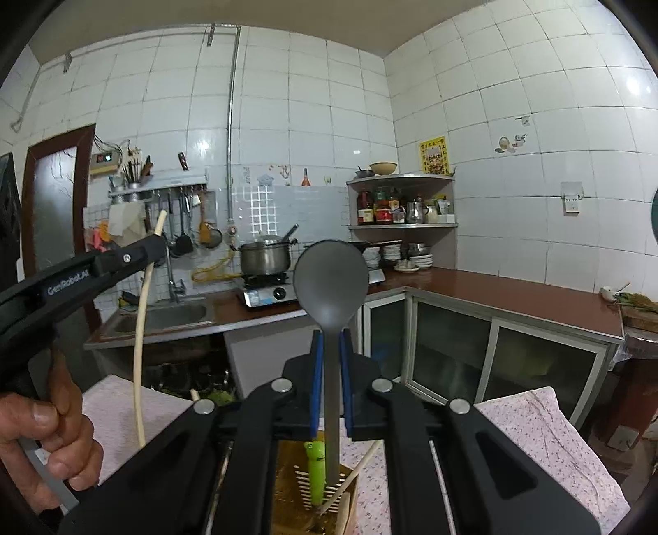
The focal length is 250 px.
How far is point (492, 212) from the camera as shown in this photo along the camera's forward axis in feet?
4.245

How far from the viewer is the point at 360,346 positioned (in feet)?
3.938

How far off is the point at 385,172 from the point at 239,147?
0.933 meters

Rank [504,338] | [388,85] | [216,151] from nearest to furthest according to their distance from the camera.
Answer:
[504,338] < [216,151] < [388,85]

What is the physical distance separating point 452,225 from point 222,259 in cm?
145.7

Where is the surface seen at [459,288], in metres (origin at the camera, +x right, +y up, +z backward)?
(0.654, -0.089, -1.161)

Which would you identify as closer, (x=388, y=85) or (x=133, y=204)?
(x=133, y=204)

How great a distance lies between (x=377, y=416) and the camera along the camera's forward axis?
70 mm

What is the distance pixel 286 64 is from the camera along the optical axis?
1363 millimetres

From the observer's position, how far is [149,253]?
13.9 cm

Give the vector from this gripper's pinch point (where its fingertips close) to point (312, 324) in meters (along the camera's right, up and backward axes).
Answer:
(-0.079, -0.203, -0.991)

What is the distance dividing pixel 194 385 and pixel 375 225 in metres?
1.451

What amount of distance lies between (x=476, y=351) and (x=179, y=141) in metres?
1.917

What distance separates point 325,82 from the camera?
1535 mm

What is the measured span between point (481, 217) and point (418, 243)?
56.9 centimetres

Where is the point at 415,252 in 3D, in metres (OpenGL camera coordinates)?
(0.612, 0.131, -1.737)

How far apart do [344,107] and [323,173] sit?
611mm

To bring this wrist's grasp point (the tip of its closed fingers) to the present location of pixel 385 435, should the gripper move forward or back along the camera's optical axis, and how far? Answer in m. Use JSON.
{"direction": "back", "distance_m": 0.065}

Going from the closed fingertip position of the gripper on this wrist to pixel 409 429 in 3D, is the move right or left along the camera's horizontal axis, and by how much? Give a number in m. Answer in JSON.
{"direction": "right", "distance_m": 0.021}

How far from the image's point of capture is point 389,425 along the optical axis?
0.064 meters

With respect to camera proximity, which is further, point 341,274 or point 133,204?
point 133,204

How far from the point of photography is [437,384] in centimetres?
120.4

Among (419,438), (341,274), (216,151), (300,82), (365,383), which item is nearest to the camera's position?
(419,438)

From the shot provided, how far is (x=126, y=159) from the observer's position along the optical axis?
97.1cm

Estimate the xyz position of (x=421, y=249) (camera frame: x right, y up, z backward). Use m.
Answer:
(0.656, 0.158, -1.724)

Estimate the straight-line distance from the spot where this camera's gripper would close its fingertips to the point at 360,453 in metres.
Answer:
0.312

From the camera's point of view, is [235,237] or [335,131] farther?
[335,131]
